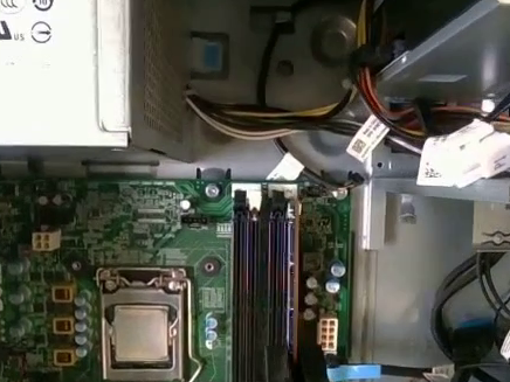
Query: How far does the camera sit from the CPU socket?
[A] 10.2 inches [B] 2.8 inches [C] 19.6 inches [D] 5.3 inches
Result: A
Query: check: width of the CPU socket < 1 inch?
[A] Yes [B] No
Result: B
